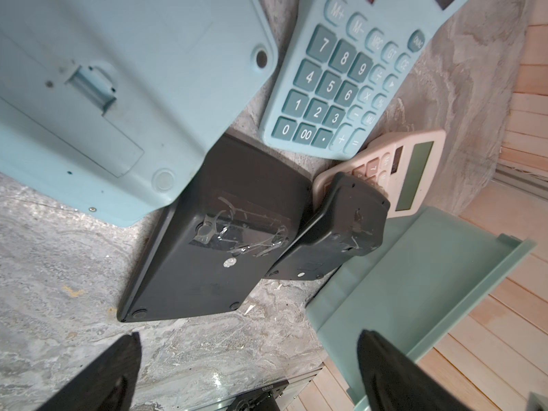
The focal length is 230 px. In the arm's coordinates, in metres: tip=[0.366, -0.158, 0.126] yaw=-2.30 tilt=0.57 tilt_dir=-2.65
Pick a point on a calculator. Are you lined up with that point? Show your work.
Calculator: at (358, 41)
Where the gripper would land: (185, 225)
Error right in the image ≈ 0.133 m
Error up in the image ≈ 0.088 m
Image right, in the arm's axes = (cos(yaw), sin(yaw)) = (cos(-2.30), sin(-2.30)) = (-0.666, -0.746)
Image up, in the arm's axes = (-sin(yaw), cos(yaw)) = (0.746, -0.666)
Move = error right × image right + error up × image up = 0.133 × (-0.666, -0.746) + 0.088 × (0.746, -0.666) = (-0.023, -0.158) m
New position = tip + move = (0.366, -0.158) + (-0.023, -0.158) = (0.343, -0.316) m
Length of the move = √((-0.023)² + (-0.158)²) = 0.160 m
Lined up (within 0.02 m)? 0.160 ≥ 0.02, so no
